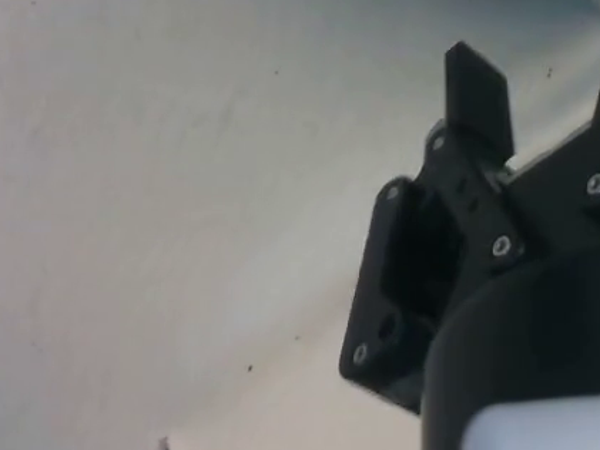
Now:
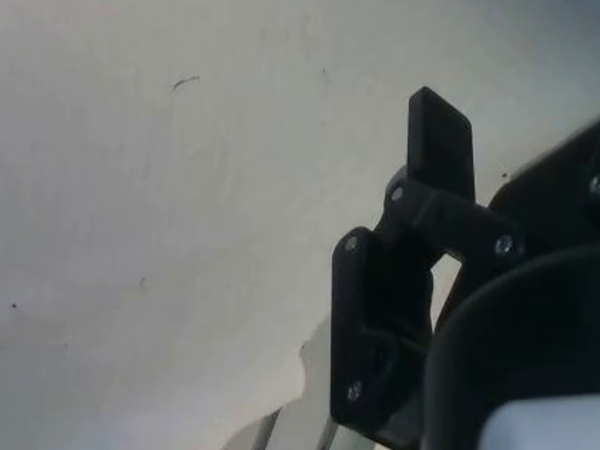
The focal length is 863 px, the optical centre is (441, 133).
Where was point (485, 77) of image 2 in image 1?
[196, 291]
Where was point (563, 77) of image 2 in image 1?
[275, 264]
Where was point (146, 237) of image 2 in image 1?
out of view
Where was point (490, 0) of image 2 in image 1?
[175, 224]
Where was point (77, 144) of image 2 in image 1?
out of view
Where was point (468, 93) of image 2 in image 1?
[185, 310]
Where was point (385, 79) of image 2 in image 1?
[95, 326]
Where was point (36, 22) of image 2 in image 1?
out of view
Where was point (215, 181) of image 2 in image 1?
out of view
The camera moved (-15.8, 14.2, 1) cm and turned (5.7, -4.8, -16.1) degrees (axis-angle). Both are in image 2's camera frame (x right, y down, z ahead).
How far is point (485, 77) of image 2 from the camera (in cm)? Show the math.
Match in image 1: (196, 291)
Lens distortion: small
Corrected for the turn = (196, 291) rotated by (-5.7, 4.8, 16.1) degrees = (222, 311)
Parallax in x = 222 - 485 = -263 px
Pixels from centre = 222 - 441 = -219 px
Depth = (focal length * move right - pixels from centre * move ahead) / parallax = (863 * (-15.8) - (-219) * 1) / (-263) = (-13635.4 - (-219)) / (-263) = -13416.4 / (-263) = 51.0 cm
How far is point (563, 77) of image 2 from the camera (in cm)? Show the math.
Match in image 1: (275, 264)
Lens distortion: small
Corrected for the turn = (275, 264) rotated by (-5.7, 4.8, 16.1) degrees = (304, 308)
Parallax in x = 304 - 563 = -259 px
Pixels from centre = 304 - 441 = -137 px
Depth = (focal length * move right - pixels from centre * move ahead) / parallax = (863 * (-15.8) - (-137) * 1) / (-259) = (-13635.4 - (-137)) / (-259) = -13498.4 / (-259) = 52.1 cm
